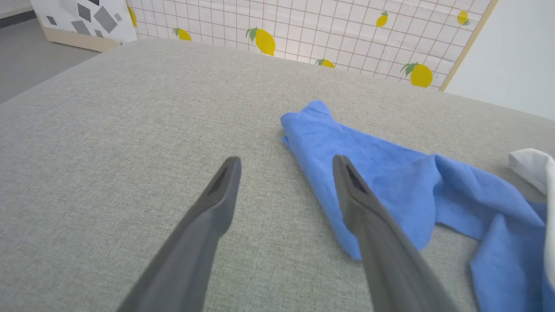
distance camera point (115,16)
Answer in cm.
Point (115,16) sits about 93.2 cm away.
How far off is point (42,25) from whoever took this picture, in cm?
Somewhere near 102.9 cm.
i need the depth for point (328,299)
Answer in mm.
147 mm, roughly.
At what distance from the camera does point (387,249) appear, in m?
The camera is 0.068 m from point (387,249).
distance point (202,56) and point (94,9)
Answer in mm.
About 961 mm apart.
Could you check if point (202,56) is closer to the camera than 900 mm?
Yep.
